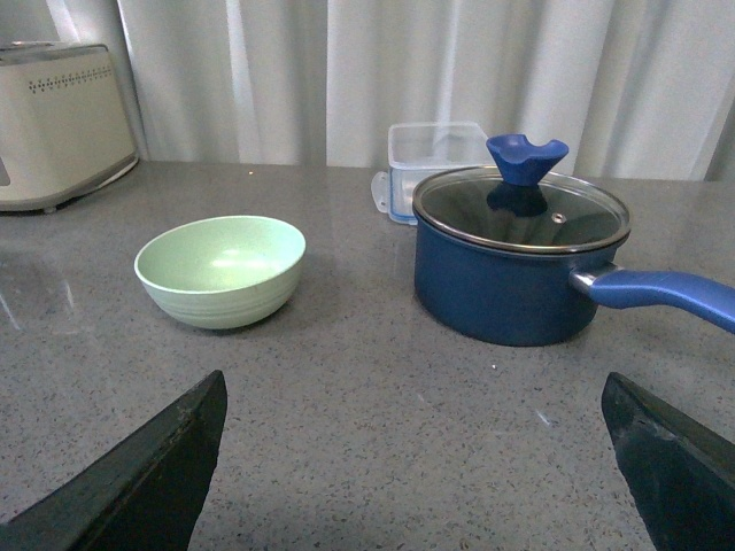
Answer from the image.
Q1. Estimate the blue knob's position minus the fingertip point, component-wise along the camera axes x right, y down, z forward, in centimeters.
A1. (10.5, -10.7, 22.8)

